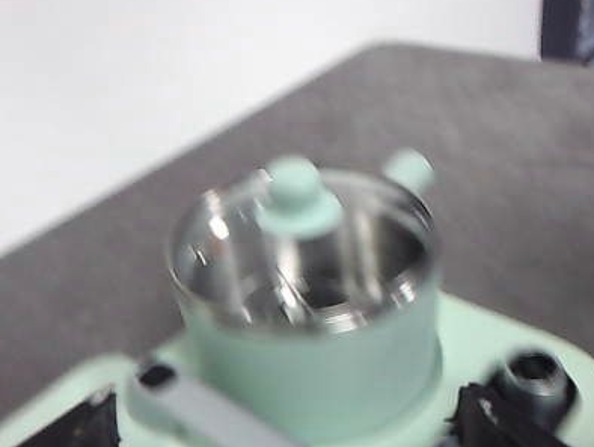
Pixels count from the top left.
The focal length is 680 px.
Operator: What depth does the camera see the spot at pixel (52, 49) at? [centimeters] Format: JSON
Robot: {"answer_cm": 69.2}
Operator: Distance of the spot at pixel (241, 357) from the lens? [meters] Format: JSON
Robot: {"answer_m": 0.351}
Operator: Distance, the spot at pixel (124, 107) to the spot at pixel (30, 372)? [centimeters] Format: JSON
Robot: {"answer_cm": 34.1}
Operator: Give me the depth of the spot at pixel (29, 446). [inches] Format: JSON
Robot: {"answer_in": 3.8}
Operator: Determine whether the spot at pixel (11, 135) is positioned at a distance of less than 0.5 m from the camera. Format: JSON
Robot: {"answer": false}
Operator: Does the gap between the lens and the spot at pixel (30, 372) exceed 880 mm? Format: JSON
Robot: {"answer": false}
